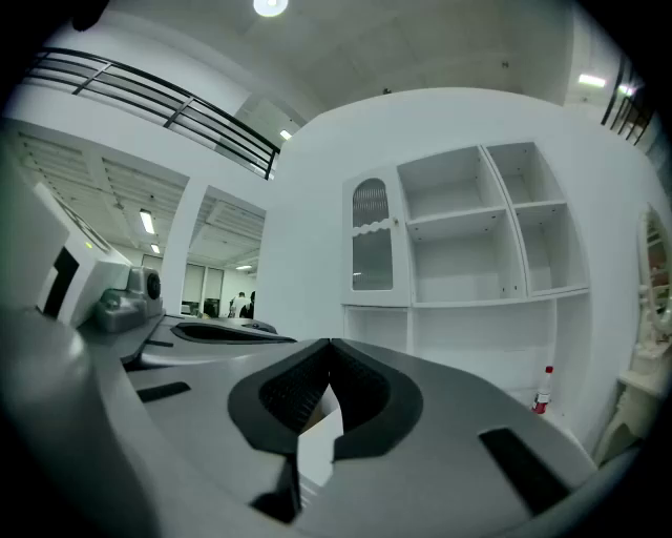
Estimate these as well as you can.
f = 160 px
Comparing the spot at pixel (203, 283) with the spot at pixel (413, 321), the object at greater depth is the spot at pixel (203, 283).
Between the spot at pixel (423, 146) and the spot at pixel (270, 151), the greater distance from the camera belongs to the spot at pixel (270, 151).
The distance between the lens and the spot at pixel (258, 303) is 1.58 m.
